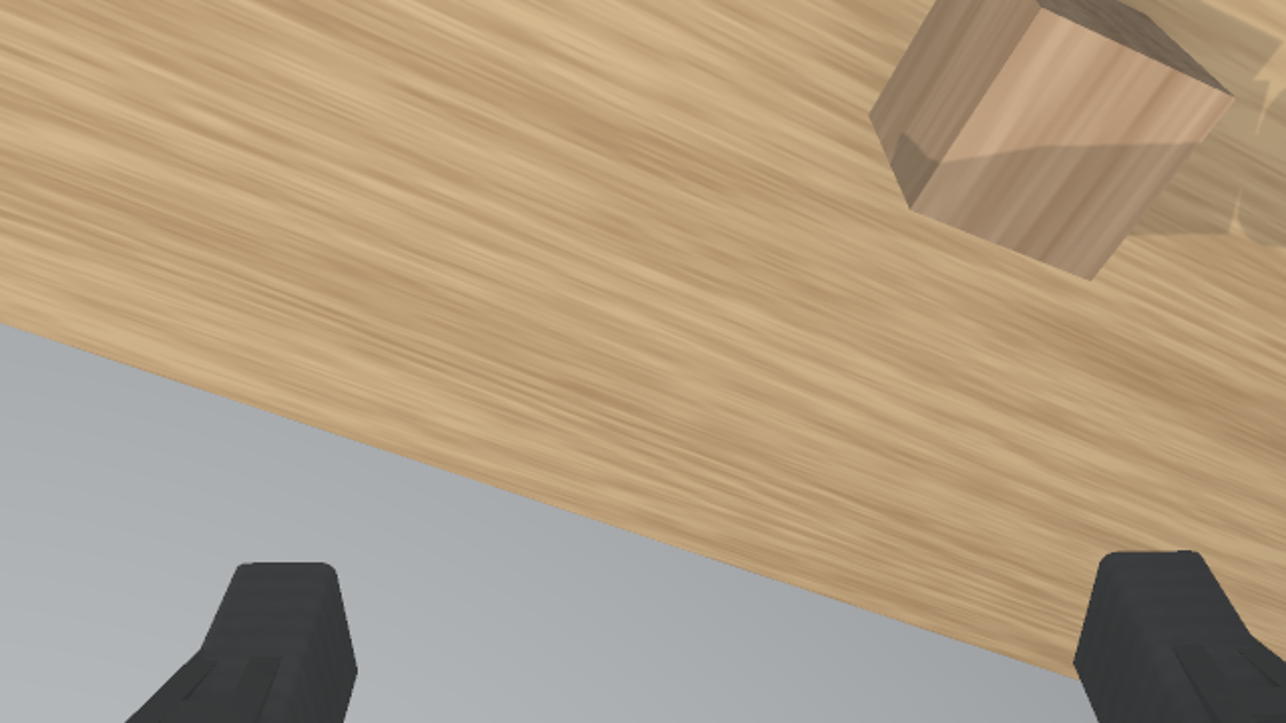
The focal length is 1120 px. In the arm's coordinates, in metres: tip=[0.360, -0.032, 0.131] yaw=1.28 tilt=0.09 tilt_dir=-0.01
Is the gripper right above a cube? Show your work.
Cube: at (1043, 123)
Going straight down, the gripper lands at: (657, 33)
Gap right in the image ≈ 0.065 m
Gap up in the image ≈ -0.002 m
Image right, in the arm's axes = (cos(yaw), sin(yaw)) = (cos(1.28), sin(1.28)) = (0.287, 0.958)
Image up, in the arm's axes = (-sin(yaw), cos(yaw)) = (-0.958, 0.287)
Move = gap right × image right + gap up × image up = 0.065 × (0.287, 0.958) + (-0.002) × (-0.958, 0.287) = (0.021, 0.062) m
New position = tip + move = (0.360, -0.032) + (0.021, 0.062) = (0.381, 0.030) m
Distance to move = √(0.021² + 0.062²) = 0.065 m
Lined up (within 0.02 m)? 0.065 ≥ 0.02, so no
